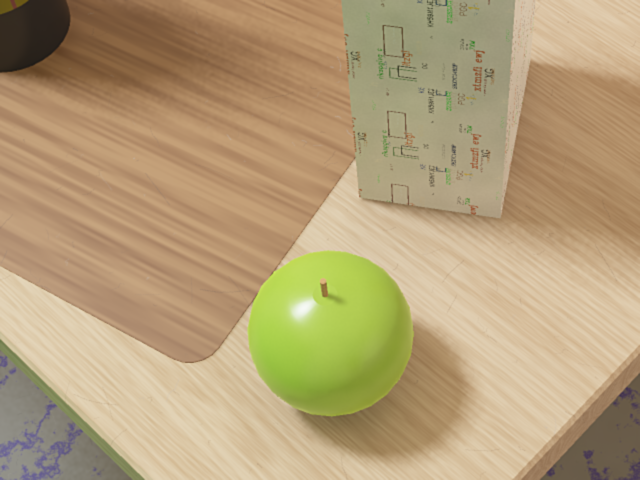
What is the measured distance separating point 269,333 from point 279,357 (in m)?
0.010

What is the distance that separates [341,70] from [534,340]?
0.168 m

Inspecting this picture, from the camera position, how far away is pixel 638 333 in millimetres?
561

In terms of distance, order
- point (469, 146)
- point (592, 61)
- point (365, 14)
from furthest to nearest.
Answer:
1. point (592, 61)
2. point (469, 146)
3. point (365, 14)

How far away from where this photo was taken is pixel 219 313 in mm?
580

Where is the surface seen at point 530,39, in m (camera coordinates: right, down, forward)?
(0.095, -0.091, 0.613)

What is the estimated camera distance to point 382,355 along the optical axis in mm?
512

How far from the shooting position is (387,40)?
510 millimetres

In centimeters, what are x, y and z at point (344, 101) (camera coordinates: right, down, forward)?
(1.1, -6.5, 63.6)

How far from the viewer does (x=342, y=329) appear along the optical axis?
0.506 m

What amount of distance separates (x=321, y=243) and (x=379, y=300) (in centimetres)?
8.6

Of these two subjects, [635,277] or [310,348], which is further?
[635,277]

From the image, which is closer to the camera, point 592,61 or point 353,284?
point 353,284

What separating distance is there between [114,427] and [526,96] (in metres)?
0.242

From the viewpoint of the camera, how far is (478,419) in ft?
1.789

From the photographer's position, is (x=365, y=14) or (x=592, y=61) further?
(x=592, y=61)

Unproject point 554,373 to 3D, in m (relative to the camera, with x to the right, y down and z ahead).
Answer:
(0.096, 0.055, 0.554)

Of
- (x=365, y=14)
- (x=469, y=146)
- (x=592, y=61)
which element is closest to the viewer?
(x=365, y=14)

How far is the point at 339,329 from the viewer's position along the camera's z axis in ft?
1.660

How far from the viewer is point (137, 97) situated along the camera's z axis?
0.646m

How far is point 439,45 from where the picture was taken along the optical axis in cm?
50.5

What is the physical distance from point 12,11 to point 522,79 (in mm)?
237

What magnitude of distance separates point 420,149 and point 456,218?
0.047 meters
